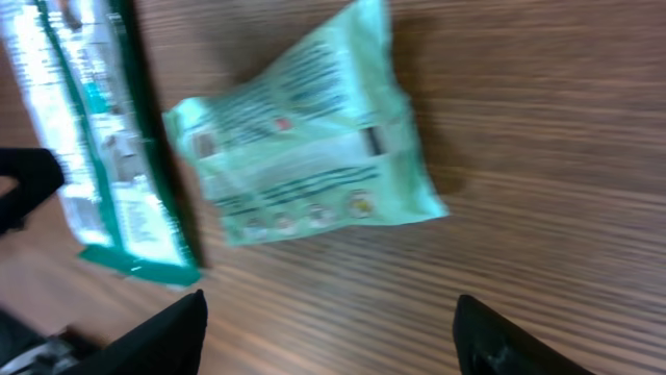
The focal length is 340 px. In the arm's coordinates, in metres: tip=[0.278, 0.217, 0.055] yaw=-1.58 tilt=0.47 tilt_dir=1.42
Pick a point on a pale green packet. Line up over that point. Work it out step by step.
Pale green packet: at (299, 146)
Going straight down, the gripper lands at: (398, 217)
Error right in the picture ≈ -0.036 m
Error up in the picture ≈ 0.034 m
Picture right, in the arm's axes = (cos(yaw), sin(yaw)) = (cos(-1.58), sin(-1.58)) = (-0.009, -1.000)
Picture up, in the arm's axes = (-sin(yaw), cos(yaw)) = (1.000, -0.009)
Move = error right × picture right + error up × picture up = -0.036 × (-0.009, -1.000) + 0.034 × (1.000, -0.009) = (0.034, 0.036) m
New position = tip + move = (0.278, 0.217) + (0.034, 0.036) = (0.312, 0.253) m
Length of the move = √(0.034² + 0.036²) = 0.050 m
Lined up to begin with (within 0.02 m)? 0.050 ≥ 0.02, so no
